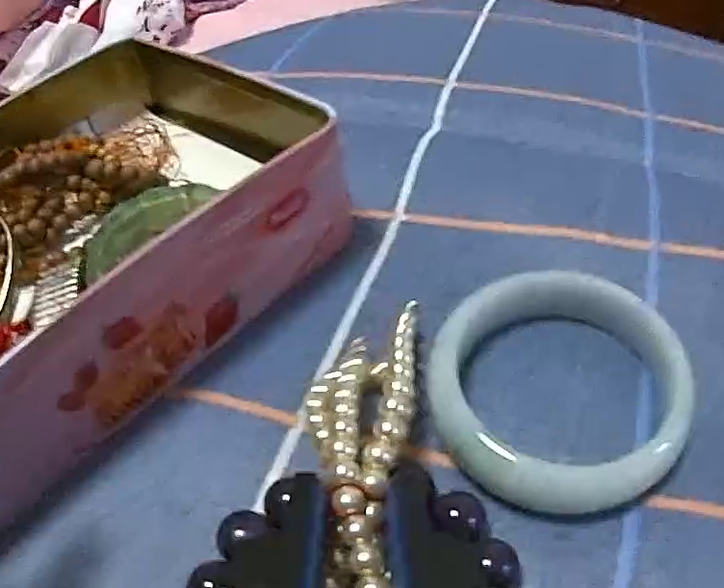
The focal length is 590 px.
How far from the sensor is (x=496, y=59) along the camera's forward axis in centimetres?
27.4

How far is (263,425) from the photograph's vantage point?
158mm

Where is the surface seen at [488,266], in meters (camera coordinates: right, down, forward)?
(0.041, -0.009, 0.188)

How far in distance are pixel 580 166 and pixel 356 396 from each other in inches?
5.24

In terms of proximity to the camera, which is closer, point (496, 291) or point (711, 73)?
point (496, 291)

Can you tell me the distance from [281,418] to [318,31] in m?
0.243

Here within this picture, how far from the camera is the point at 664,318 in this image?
0.536 ft

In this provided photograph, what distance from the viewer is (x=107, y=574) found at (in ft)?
0.426

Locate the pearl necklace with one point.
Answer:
[366,418]

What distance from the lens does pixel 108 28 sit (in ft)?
2.215

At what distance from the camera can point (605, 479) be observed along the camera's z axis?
0.400 feet

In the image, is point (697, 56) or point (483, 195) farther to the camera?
point (697, 56)

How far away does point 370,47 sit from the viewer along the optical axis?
29.2cm

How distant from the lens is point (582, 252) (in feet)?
0.608

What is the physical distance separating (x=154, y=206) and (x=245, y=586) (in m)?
0.160

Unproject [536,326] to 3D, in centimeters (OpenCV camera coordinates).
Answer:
(5.2, 0.9, 17.0)

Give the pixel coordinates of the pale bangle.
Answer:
(560, 405)

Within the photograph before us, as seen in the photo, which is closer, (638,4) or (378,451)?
(378,451)

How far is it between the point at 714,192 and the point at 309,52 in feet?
0.689
